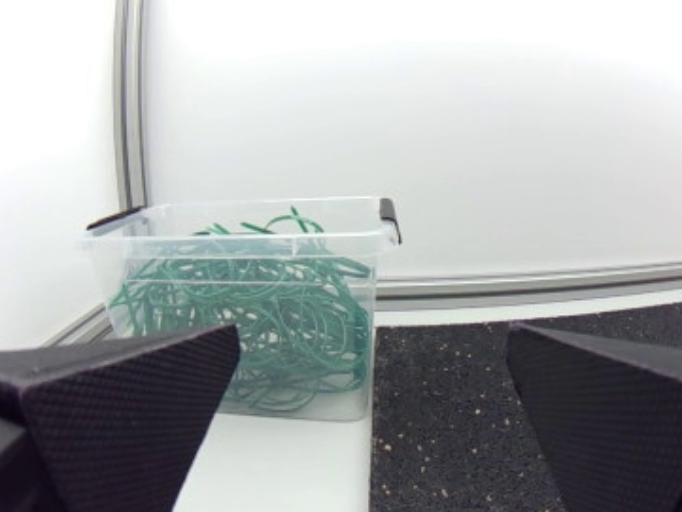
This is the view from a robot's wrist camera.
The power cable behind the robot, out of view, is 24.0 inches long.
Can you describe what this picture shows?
Between two dark gripper fingers, a clear container full of tangled green strands sits on a white surface beside a speckled black mat, with white walls behind.
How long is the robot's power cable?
The power cable is 24.0 inches long.
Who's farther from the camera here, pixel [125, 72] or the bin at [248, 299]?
Pixel [125, 72].
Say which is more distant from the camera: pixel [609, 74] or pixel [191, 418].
My answer is pixel [609, 74].
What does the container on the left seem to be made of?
It seems to be made of clear plastic.
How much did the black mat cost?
I can't tell the mat's price from a photo.
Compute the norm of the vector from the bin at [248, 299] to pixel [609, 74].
About 61.4cm, straight-line.
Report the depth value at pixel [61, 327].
It's 45.7cm away.
